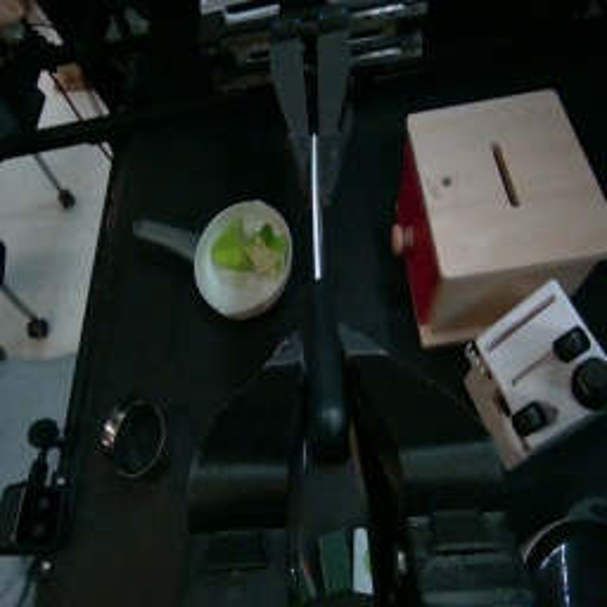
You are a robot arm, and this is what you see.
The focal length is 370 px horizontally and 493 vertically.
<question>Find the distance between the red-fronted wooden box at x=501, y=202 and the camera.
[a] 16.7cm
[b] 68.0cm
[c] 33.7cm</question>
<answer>[c] 33.7cm</answer>
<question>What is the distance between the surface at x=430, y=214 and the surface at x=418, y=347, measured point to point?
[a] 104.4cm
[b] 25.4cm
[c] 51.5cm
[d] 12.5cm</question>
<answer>[d] 12.5cm</answer>
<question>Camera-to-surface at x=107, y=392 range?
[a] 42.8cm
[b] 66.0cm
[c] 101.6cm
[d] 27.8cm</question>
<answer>[a] 42.8cm</answer>
